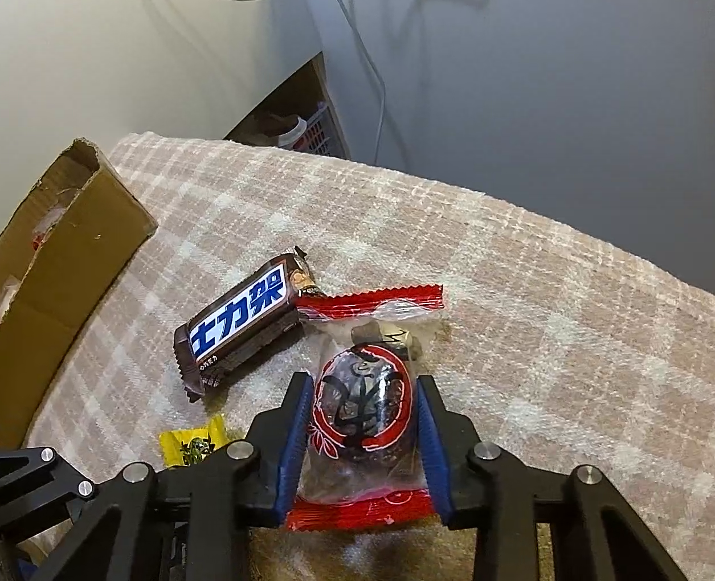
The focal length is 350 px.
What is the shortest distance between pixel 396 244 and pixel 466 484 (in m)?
0.112

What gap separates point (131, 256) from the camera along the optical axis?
0.208 m

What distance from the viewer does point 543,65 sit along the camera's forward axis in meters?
0.384

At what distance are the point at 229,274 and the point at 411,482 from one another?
13.3 centimetres

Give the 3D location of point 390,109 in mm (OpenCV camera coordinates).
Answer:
(66, -363, 635)

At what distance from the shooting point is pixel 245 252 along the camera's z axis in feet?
0.591

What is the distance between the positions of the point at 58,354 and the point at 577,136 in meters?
0.693

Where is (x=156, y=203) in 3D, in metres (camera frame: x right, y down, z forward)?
(-0.152, -0.067, 0.229)

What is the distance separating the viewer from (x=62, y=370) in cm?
18.0

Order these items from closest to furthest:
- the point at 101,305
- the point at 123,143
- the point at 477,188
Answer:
1. the point at 101,305
2. the point at 123,143
3. the point at 477,188

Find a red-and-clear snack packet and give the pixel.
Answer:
(362,414)

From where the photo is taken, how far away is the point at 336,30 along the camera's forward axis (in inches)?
20.37

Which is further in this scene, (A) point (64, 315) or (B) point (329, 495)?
(A) point (64, 315)

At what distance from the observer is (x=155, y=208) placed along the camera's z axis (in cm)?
22.6

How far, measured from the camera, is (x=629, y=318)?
0.115 meters

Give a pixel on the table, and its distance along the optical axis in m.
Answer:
[555, 335], 0.122 m

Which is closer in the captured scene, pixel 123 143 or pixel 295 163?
pixel 295 163

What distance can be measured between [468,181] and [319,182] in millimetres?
588

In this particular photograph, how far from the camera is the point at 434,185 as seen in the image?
0.573 ft
